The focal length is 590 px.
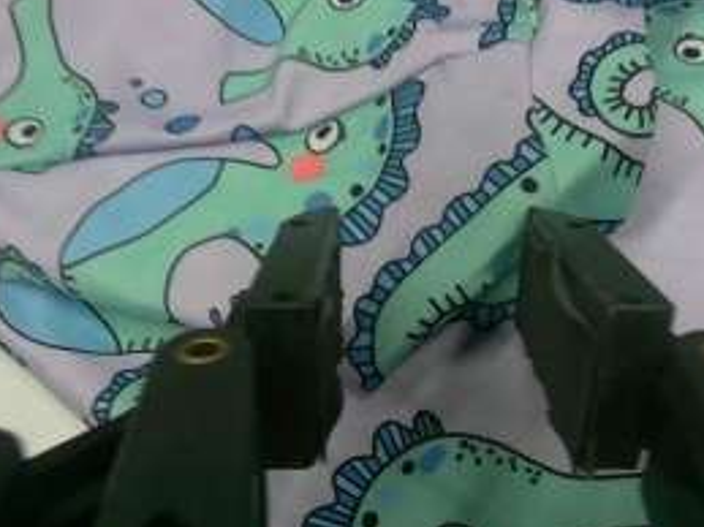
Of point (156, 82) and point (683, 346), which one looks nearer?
point (683, 346)

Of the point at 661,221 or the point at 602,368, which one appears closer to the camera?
the point at 602,368

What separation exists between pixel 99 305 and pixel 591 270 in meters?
0.099

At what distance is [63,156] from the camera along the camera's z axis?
141mm

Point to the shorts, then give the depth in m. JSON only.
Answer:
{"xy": [224, 118], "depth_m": 0.146}

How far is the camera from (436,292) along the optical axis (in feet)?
0.352

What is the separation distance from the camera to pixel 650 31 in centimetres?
14.0

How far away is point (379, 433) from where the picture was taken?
0.103 m

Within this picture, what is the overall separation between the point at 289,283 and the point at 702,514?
0.055 m

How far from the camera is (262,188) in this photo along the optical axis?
0.428 feet

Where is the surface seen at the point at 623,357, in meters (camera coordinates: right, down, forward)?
(0.033, 0.012, 0.070)

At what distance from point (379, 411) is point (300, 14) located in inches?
4.11

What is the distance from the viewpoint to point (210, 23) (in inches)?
6.38

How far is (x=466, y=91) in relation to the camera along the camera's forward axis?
121 millimetres

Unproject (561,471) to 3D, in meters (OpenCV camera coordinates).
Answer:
(0.034, 0.034, 0.094)

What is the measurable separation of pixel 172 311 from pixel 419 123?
0.204 feet

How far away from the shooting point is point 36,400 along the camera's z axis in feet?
0.415

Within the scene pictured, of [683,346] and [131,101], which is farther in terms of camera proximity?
[131,101]
